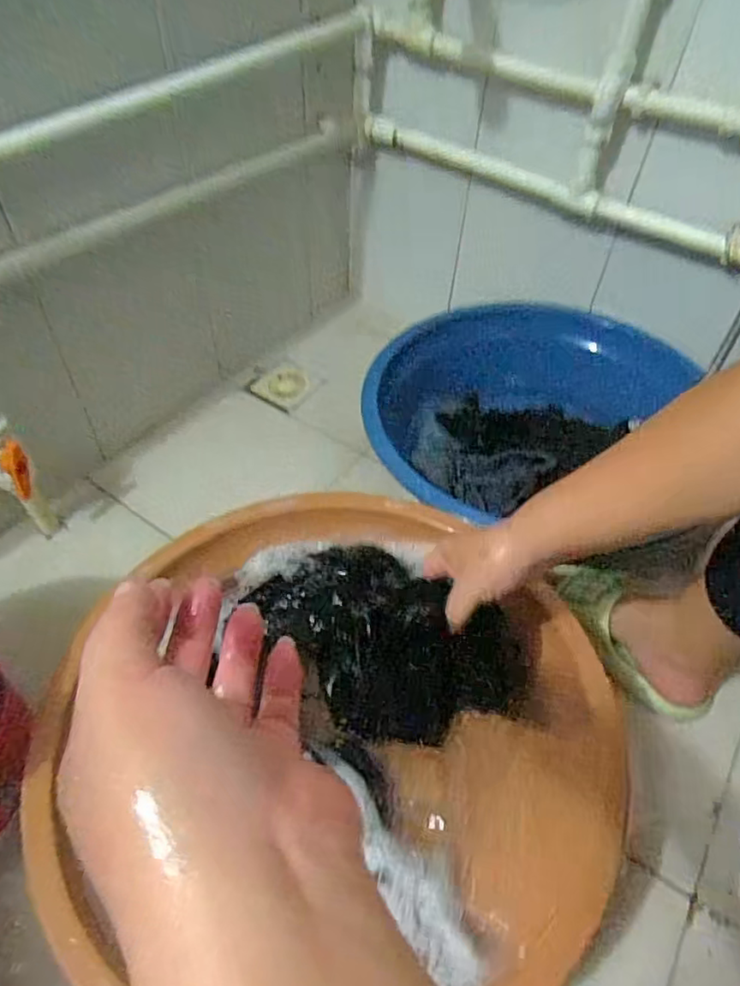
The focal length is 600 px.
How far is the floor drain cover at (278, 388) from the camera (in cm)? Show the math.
Endpoints: (257, 376), (302, 402)
Real size: about 9.4 cm
Size in pixels = sqrt((302 - 257)^2 + (402 - 376)^2) = 52 px
Depth = focal length * real size / size in pixels = 600 * 9.4 / 52 = 108.5 cm
